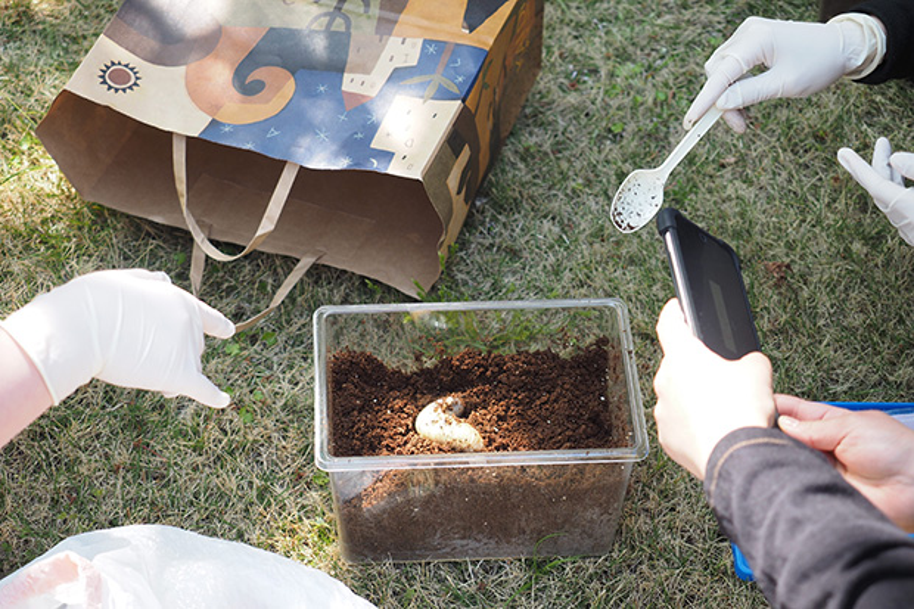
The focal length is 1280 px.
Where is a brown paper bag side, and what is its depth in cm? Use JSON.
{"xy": [243, 189], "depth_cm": 133.3}
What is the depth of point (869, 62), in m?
1.20
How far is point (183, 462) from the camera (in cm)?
117.8
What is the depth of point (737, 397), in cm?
88.7
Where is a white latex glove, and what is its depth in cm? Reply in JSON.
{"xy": [785, 62], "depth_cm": 116.3}
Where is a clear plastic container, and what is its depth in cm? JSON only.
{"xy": [494, 478], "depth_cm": 104.3}
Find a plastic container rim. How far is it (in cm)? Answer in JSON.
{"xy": [481, 457], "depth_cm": 102.7}
